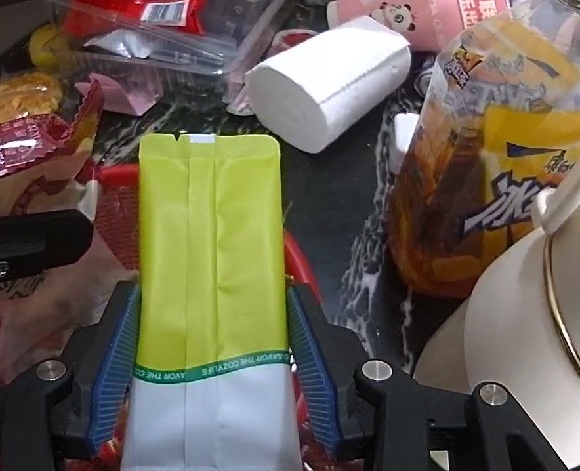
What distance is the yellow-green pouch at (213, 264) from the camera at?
roughly 4.8 inches

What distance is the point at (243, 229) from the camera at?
roughly 5.1 inches

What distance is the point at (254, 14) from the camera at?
roughly 12.5 inches

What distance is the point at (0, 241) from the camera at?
roughly 3.5 inches

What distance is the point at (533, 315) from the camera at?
roughly 4.3 inches

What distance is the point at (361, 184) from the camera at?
roughly 11.3 inches

